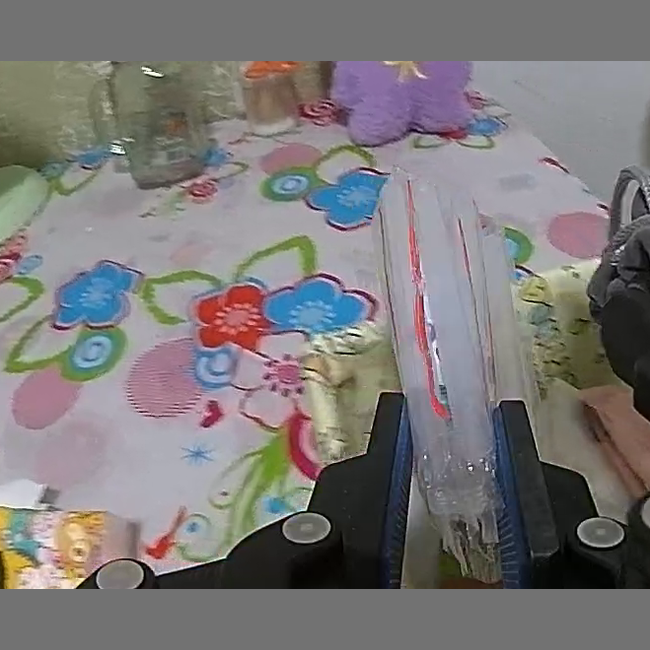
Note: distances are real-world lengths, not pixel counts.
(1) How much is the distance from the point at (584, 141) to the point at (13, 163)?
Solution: 747 mm.
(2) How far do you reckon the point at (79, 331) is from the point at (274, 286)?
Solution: 145 mm.
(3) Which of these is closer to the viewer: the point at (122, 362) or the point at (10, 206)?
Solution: The point at (122, 362).
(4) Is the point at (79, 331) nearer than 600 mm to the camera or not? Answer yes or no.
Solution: Yes.
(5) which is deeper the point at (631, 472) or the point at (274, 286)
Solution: The point at (274, 286).
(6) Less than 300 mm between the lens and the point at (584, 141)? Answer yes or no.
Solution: No.
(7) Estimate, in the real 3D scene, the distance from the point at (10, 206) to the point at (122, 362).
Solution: 281 mm.
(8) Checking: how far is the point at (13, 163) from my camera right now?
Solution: 647 mm.
